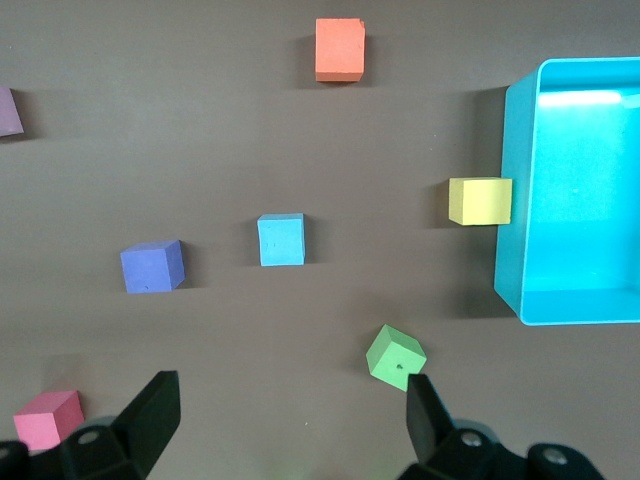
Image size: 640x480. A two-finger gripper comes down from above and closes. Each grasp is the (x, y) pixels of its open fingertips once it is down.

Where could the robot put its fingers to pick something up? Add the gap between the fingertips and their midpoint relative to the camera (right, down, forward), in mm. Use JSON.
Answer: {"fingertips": [[366, 342], [409, 370]], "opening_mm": 82, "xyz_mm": [99, 174, 584]}

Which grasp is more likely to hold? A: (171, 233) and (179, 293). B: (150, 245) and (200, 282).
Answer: A

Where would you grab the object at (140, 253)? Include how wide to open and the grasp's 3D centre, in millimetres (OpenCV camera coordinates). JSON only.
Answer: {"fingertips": [[151, 236], [163, 292]], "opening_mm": 83, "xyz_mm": [-235, 34, 549]}

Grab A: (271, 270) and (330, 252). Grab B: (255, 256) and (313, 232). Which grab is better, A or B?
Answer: B

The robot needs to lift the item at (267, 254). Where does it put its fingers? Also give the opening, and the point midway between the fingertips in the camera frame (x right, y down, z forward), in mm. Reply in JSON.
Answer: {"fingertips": [[255, 238], [311, 237]], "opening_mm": 78, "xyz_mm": [-55, -5, 547]}

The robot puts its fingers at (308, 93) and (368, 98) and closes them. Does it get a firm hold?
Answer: No

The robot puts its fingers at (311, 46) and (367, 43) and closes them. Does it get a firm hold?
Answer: Yes

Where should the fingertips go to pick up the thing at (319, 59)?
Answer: [[308, 53], [369, 53]]

